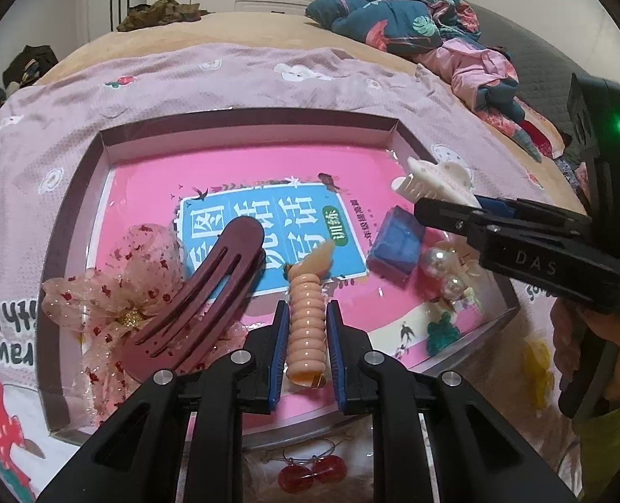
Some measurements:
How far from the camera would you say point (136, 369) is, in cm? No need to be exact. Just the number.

8

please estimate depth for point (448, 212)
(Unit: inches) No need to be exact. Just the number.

5

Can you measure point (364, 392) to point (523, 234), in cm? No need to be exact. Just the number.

9

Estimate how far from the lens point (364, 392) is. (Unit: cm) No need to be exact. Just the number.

7

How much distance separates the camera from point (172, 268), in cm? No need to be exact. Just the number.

12

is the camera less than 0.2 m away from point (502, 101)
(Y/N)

N

